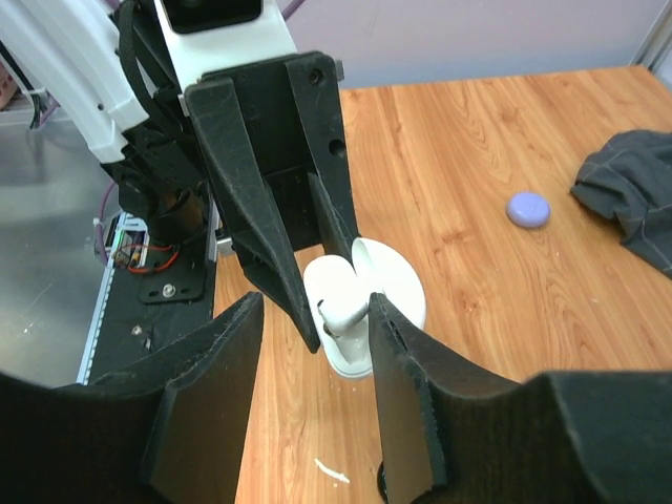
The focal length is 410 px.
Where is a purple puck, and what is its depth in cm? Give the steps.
Location: (528, 209)
Endpoints: (507, 210), (549, 210)
Size in the image = 549 - 507 = 42 px
Actual size ~ 4.8 cm
Distance = focal length * actual size / size in the image = 410 * 4.8 / 42 = 46.9 cm
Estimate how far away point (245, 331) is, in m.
0.118
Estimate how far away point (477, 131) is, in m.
0.602
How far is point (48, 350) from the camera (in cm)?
41.3
